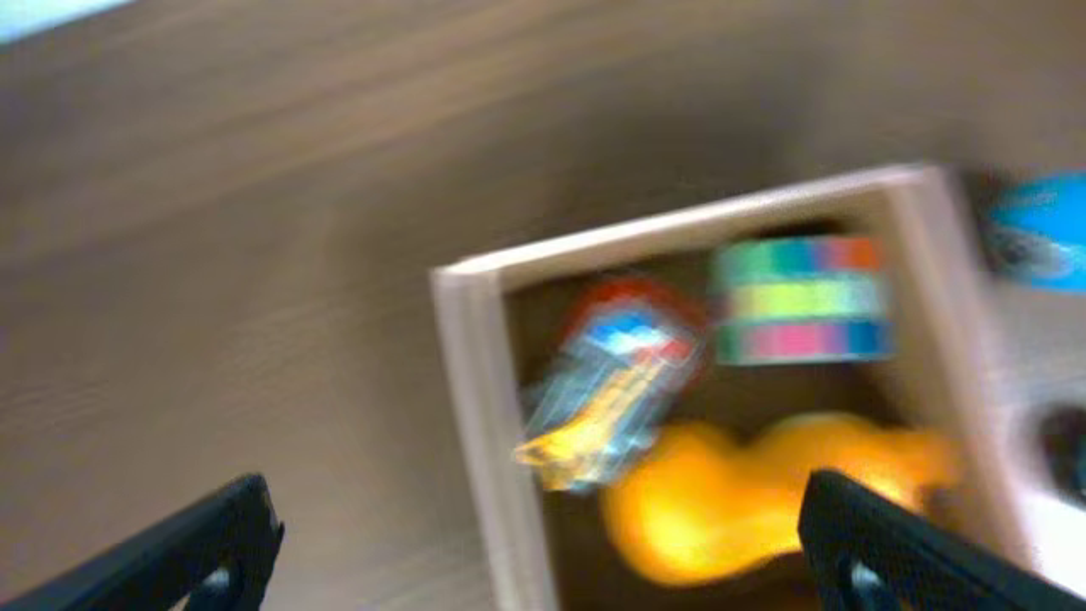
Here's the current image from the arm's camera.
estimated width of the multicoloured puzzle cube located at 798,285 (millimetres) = 57
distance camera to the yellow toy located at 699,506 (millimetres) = 234
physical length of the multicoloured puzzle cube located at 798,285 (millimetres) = 84
